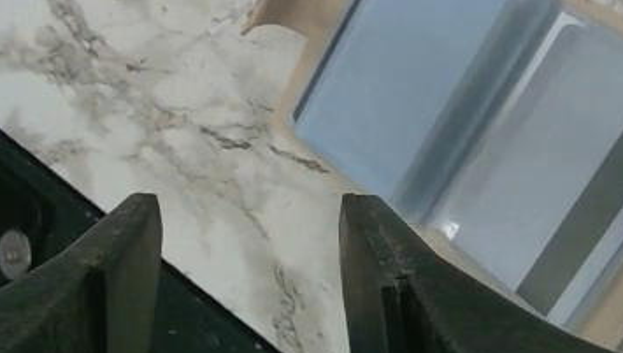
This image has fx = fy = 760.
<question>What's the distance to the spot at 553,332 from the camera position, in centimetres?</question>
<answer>Approx. 8.3 centimetres.</answer>
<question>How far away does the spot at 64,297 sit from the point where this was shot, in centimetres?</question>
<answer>Approx. 9.1 centimetres.</answer>
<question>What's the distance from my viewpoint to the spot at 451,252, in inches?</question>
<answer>Approx. 10.9 inches.</answer>
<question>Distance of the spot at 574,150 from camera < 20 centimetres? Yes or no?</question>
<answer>No.</answer>
